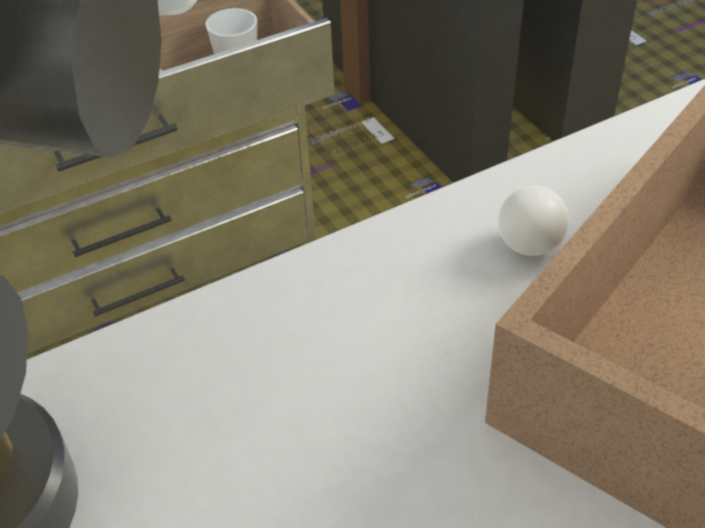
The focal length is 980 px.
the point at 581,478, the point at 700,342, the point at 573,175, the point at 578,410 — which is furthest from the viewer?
the point at 573,175

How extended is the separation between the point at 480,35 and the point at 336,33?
0.607 meters

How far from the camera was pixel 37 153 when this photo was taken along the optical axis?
126.9 centimetres

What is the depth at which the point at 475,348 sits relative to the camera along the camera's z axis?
519 mm

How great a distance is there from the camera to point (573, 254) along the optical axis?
460mm

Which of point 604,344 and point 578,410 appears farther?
point 604,344

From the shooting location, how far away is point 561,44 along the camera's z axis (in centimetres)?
191.2

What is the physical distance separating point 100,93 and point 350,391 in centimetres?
21.4

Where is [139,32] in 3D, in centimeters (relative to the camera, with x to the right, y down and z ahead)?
(-8.3, -9.1, 38.3)

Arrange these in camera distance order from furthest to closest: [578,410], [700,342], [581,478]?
[700,342], [581,478], [578,410]

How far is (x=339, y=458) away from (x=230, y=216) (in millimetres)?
1285

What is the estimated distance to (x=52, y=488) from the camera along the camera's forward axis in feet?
1.409

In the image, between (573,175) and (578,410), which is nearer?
(578,410)

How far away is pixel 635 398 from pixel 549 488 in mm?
79

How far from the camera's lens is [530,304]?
1.441 ft

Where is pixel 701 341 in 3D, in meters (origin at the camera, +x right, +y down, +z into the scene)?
(0.183, 0.041, 0.514)

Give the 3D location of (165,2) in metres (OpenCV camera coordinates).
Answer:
(-0.098, -0.137, 0.511)

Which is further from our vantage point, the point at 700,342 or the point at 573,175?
the point at 573,175

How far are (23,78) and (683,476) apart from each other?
1.005 feet

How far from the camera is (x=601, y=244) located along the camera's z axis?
0.476 meters

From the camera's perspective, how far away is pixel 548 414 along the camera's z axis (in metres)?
0.447

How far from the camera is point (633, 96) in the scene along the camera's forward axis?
2.172 meters

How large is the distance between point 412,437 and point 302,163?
1.294m
